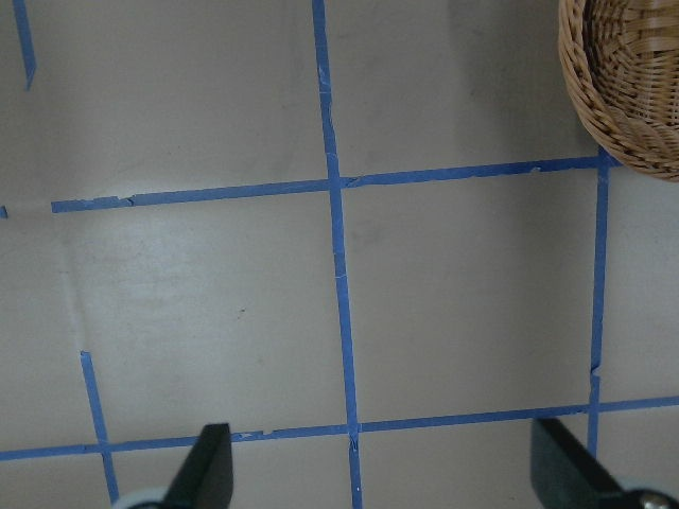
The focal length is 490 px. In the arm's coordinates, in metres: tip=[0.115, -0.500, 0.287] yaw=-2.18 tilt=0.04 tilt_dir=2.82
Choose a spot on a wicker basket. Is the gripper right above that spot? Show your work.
Wicker basket: pixel (619, 45)
Where the gripper would land: (351, 269)
Offset right in the picture ≈ 0.219 m
Offset up in the picture ≈ 0.184 m
Picture right, in the arm's axes = (cos(yaw), sin(yaw)) = (cos(-2.18), sin(-2.18)) = (-0.572, -0.820)
Picture up, in the arm's axes = (-sin(yaw), cos(yaw)) = (0.820, -0.572)
Move = offset right * picture right + offset up * picture up = 0.219 * (-0.572, -0.820) + 0.184 * (0.820, -0.572) = (0.026, -0.285) m
Goal = tip + move = (0.115, -0.500) + (0.026, -0.285) = (0.141, -0.785) m
Length of the move = sqrt(0.026^2 + (-0.285)^2) = 0.286 m
Lined up (within 0.02 m)? 0.286 >= 0.02, so no
